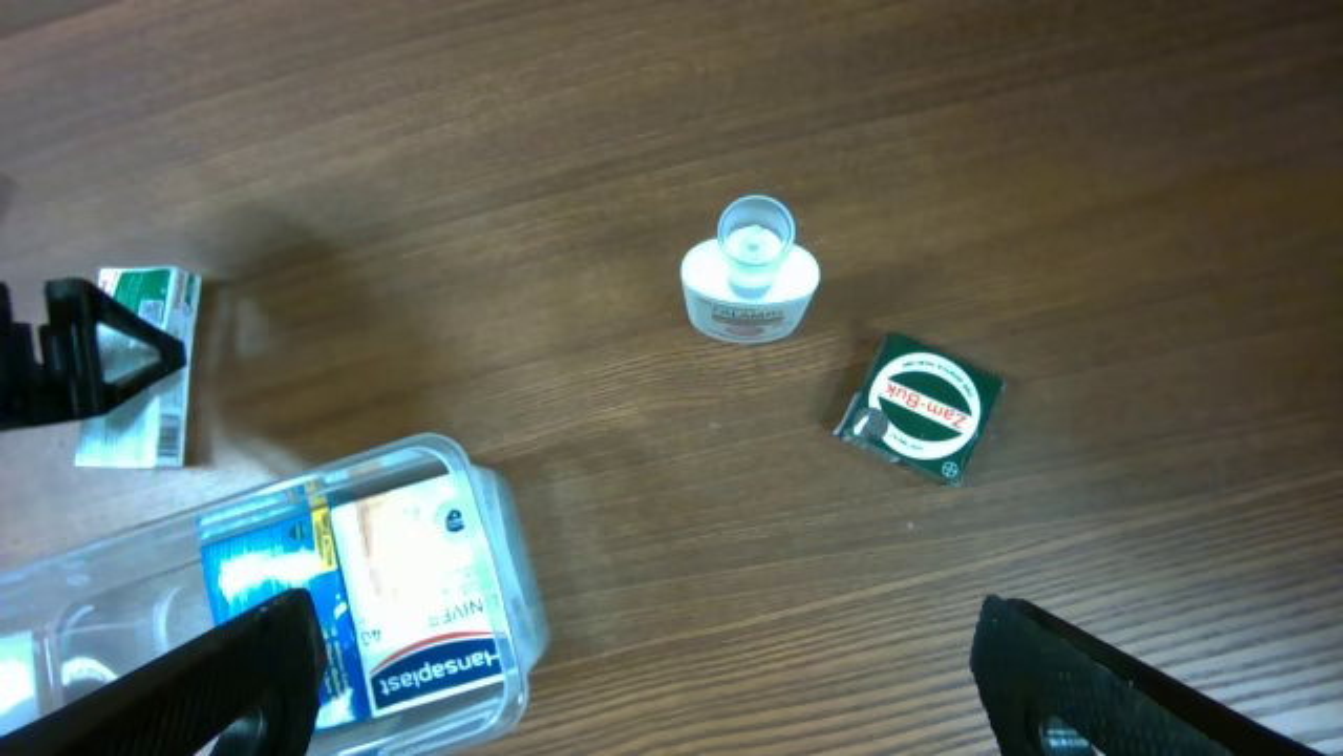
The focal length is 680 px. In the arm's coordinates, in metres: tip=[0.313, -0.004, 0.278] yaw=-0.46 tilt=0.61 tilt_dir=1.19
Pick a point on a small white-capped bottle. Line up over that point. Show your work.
Small white-capped bottle: pixel (748, 271)
Where the gripper would land: (696, 531)
Error right in the image ≈ 0.024 m
Error up in the image ≈ 0.112 m
Image right, in the arm's axes = (cos(yaw), sin(yaw)) = (cos(-0.46), sin(-0.46)) = (0.896, -0.444)
Image up, in the arm's axes = (-sin(yaw), cos(yaw)) = (0.444, 0.896)
Move = error right · image right + error up · image up = 0.024 · (0.896, -0.444) + 0.112 · (0.444, 0.896) = (0.071, 0.090) m
New position = tip + move = (0.313, -0.004) + (0.071, 0.090) = (0.384, 0.086) m
Length of the move = √(0.071² + 0.090²) = 0.115 m
Already lined up (within 0.02 m)? 0.115 ≥ 0.02, so no
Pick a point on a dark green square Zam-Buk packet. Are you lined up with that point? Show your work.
Dark green square Zam-Buk packet: pixel (920, 408)
Where the gripper would land: (696, 531)
Error right in the image ≈ 0.118 m
Error up in the image ≈ 0.065 m
Image right, in the arm's axes = (cos(yaw), sin(yaw)) = (cos(-0.46), sin(-0.46)) = (0.896, -0.444)
Image up, in the arm's axes = (-sin(yaw), cos(yaw)) = (0.444, 0.896)
Move = error right · image right + error up · image up = 0.118 · (0.896, -0.444) + 0.065 · (0.444, 0.896) = (0.135, 0.006) m
New position = tip + move = (0.313, -0.004) + (0.135, 0.006) = (0.448, 0.002) m
Length of the move = √(0.135² + 0.006²) = 0.135 m
Lined up (within 0.02 m)? 0.135 ≥ 0.02, so no
